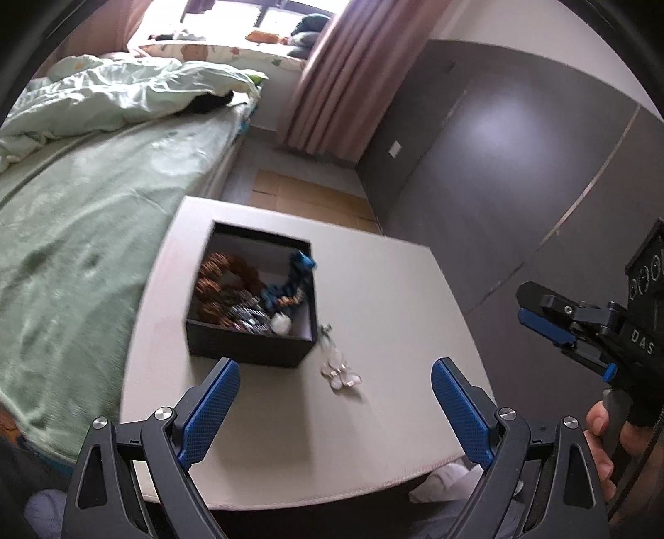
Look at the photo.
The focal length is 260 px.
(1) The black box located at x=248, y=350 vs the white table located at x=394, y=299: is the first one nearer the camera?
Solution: Yes
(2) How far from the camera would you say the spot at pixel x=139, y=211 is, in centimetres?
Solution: Approx. 25.0 centimetres
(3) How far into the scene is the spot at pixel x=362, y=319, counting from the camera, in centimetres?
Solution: Approx. 29.4 centimetres
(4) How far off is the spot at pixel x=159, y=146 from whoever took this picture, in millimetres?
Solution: Approx. 354 millimetres
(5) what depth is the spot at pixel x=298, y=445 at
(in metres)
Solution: Approx. 0.178 metres
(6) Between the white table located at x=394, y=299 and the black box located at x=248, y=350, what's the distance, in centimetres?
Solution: Approx. 21.2 centimetres
